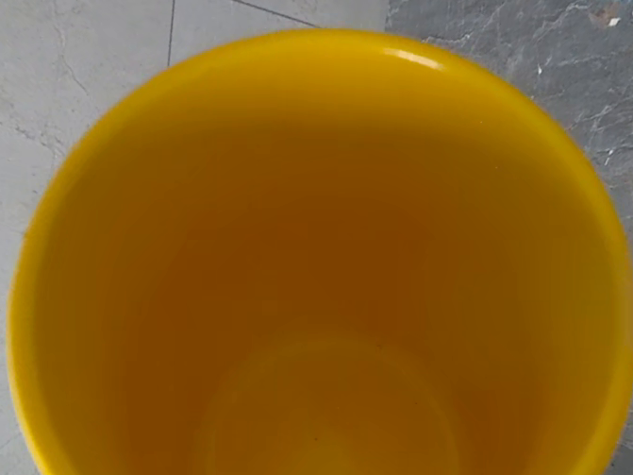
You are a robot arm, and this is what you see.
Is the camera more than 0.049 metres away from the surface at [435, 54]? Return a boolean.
true
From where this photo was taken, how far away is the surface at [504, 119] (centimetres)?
9.2 centimetres
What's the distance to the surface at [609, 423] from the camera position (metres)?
0.069 metres
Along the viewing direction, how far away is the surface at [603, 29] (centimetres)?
40.7 centimetres
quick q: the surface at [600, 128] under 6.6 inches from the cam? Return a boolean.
false
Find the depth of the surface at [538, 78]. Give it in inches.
17.8 inches
